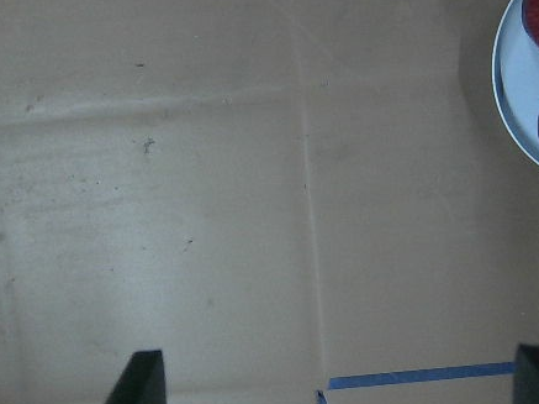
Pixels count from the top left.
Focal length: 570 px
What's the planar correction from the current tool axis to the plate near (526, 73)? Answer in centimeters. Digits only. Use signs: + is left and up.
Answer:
[-16.2, 9.4]
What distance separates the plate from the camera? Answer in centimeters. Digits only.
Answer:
42.9
